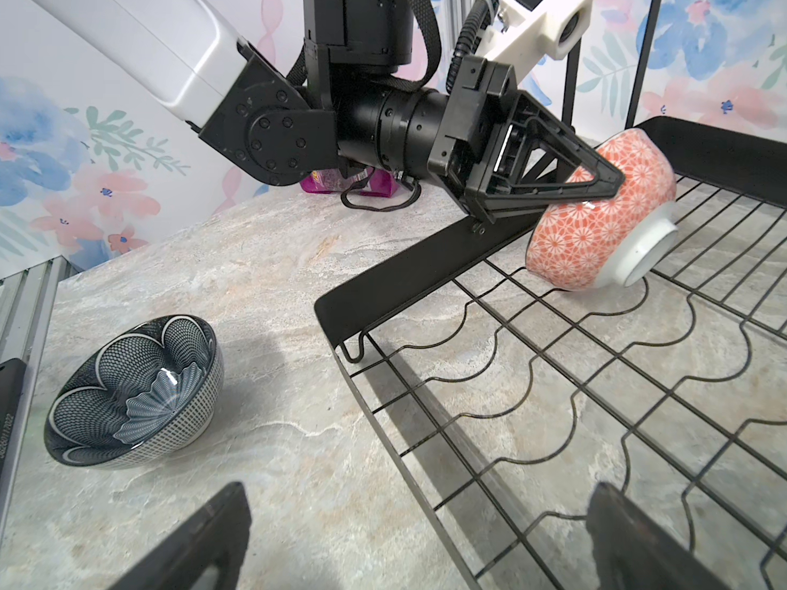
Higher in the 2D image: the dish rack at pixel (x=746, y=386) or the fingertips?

the dish rack at pixel (x=746, y=386)

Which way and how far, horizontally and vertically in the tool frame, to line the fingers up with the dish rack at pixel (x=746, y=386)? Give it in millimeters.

right 214, down 68

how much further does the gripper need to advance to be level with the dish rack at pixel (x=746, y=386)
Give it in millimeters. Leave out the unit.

129

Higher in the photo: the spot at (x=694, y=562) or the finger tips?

the finger tips

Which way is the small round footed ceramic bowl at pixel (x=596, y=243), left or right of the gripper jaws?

right

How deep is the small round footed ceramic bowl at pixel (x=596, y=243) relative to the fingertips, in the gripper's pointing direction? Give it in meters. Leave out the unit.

0.157

